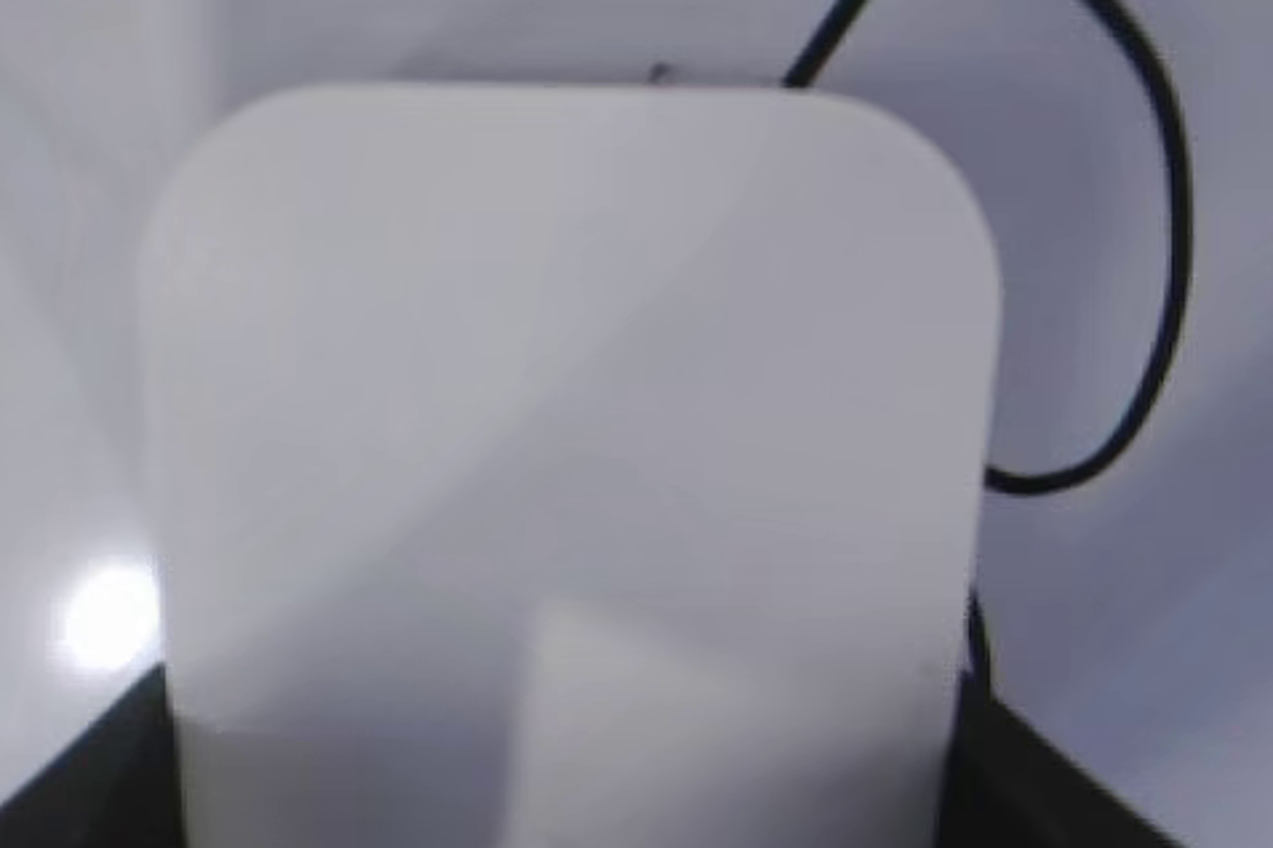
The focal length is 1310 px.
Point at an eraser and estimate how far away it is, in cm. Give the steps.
Pixel: (561, 489)
Opposite edges: (164, 617), (964, 617)
Size in the image = 964 - 164 = 800 px
True size ≈ 6.2 cm
Distance from the camera = focal length × true size / size in the image = 1310 × 6.2 / 800 = 10.2 cm
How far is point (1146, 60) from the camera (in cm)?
11.4
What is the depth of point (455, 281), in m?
0.10
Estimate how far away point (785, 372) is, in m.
0.10
